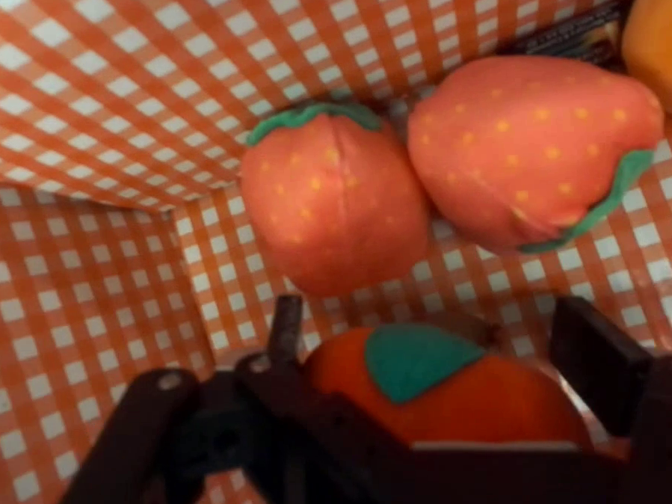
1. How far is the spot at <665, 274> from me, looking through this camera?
Its depth is about 16.7 cm.
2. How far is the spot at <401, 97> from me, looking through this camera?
Its depth is about 18.1 cm.
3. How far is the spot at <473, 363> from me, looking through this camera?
Its depth is about 12.8 cm.
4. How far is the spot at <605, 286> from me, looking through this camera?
Its depth is about 17.1 cm.
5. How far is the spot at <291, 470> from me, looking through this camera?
Its depth is about 10.4 cm.
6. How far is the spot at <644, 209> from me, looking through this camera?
Its depth is about 16.8 cm.
